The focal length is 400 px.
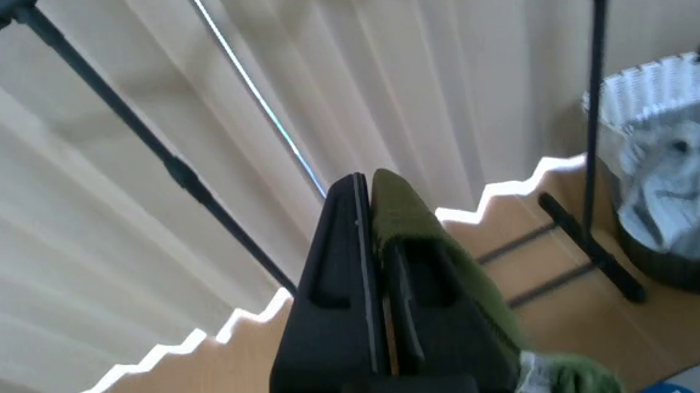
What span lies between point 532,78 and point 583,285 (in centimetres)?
55.9

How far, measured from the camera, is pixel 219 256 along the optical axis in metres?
1.16

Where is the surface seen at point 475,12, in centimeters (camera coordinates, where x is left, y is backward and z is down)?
(-27.5, -89.3, -40.7)

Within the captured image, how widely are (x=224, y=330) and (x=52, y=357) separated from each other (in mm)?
553

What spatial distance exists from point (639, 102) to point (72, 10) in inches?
45.64

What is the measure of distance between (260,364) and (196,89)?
0.90 meters

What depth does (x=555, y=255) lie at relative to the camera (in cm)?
114.2

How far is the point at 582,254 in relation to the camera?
43.58 inches

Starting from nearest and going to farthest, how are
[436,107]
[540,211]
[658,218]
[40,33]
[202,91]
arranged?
[40,33] < [658,218] < [202,91] < [436,107] < [540,211]

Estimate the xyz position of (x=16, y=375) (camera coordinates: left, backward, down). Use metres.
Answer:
(1.128, -1.290, 0.607)

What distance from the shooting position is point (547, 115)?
3.745 ft

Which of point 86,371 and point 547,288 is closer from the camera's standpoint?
point 547,288

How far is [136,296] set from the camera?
1.17 m

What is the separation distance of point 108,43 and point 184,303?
841mm

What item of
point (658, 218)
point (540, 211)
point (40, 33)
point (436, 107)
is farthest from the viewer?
point (540, 211)

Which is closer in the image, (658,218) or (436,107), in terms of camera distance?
(658,218)

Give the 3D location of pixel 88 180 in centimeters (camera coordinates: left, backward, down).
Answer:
(59.9, -88.6, -3.8)

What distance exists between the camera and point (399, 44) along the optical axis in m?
0.89

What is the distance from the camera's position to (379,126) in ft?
3.26

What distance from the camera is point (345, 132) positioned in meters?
1.01

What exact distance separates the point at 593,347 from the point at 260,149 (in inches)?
36.77

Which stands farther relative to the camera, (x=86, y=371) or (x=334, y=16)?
(x=86, y=371)

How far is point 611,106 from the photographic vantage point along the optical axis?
92.1cm
